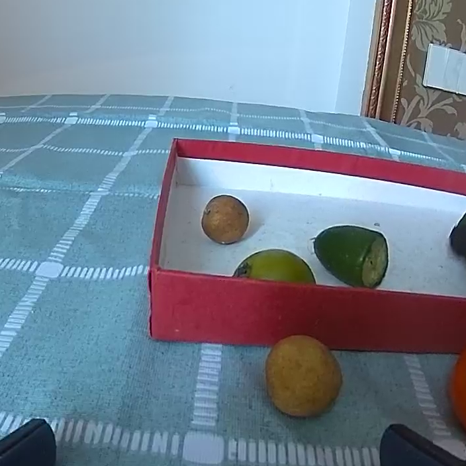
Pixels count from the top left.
If the brown fruit at (226,218) were spun around to face directly toward the small yellow-brown fruit at (303,374), which side of the picture would it be facing, left or right?
Right.

With view-space z negative in front of the camera, would the small yellow-brown fruit at (303,374) or the brown fruit at (226,218) have a z of greater magnitude? Answer the small yellow-brown fruit at (303,374) or the brown fruit at (226,218).
The brown fruit.

Asked which side of the small yellow-brown fruit at (303,374) the brown fruit at (226,218) is on, which answer would be a lie, left or right?
Right.

